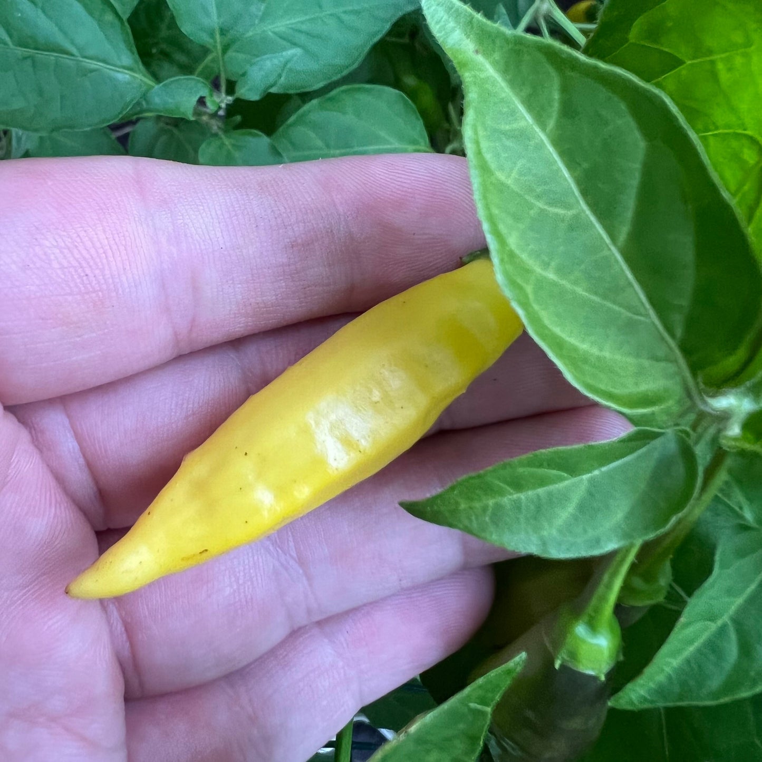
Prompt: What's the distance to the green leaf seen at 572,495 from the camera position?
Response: 12.5 cm.

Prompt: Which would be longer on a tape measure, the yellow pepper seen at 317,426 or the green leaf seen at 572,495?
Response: The yellow pepper.

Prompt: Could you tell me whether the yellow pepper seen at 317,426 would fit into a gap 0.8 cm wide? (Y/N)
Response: N

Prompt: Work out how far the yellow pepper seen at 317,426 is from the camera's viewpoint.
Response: About 15.7 cm from the camera.

